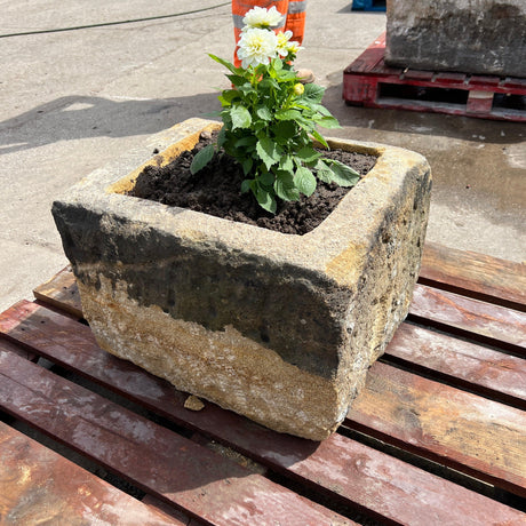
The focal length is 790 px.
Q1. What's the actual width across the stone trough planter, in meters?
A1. 0.58 m

